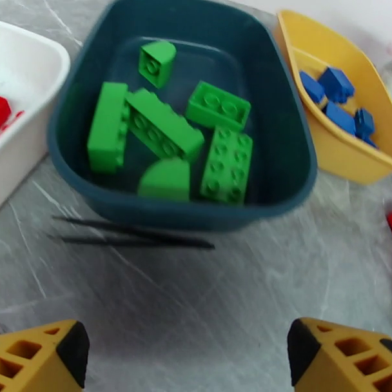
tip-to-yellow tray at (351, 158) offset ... right by 140 mm, up by 25 mm, forward by 140 mm
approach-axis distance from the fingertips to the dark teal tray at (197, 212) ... 52 mm
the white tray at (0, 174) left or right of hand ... left
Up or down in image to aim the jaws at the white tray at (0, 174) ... up
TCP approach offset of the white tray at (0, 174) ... 72 mm
